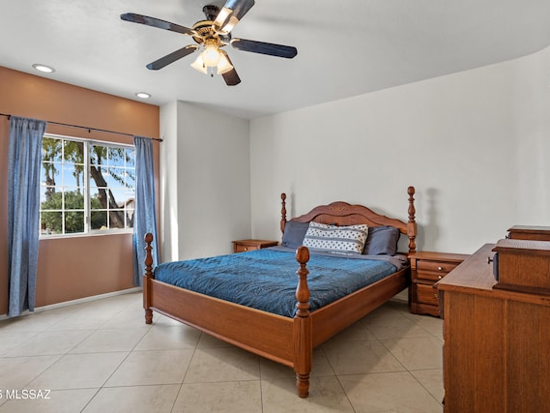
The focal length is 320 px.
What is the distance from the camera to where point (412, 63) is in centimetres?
323

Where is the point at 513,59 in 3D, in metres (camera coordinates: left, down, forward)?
(-2.40, -1.48, 3.17)

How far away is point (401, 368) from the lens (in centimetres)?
225

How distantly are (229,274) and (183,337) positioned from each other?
0.75m

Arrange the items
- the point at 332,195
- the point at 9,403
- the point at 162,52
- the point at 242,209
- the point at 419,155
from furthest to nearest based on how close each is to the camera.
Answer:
the point at 242,209 → the point at 332,195 → the point at 419,155 → the point at 162,52 → the point at 9,403

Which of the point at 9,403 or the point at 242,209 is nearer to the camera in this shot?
the point at 9,403

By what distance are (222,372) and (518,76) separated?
12.6ft

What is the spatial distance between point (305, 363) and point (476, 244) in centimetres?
251

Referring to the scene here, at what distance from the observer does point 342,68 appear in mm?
3337

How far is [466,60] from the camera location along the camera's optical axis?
3183mm

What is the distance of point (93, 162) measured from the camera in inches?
159

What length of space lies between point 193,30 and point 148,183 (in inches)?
103

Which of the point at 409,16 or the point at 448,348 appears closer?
the point at 448,348

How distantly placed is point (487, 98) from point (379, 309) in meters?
2.55

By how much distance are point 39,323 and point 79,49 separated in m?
2.69

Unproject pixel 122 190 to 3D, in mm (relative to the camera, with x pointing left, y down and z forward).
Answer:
(2080, -223, 4318)

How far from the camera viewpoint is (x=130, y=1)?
219cm

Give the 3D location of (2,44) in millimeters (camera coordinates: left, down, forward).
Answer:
(2415, -1438, 2814)

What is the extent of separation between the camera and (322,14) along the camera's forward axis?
2.37m

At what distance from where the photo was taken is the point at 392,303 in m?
3.80

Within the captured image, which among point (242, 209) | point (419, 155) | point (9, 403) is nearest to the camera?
point (9, 403)

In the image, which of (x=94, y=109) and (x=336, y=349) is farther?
(x=94, y=109)

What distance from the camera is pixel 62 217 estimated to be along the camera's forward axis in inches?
149
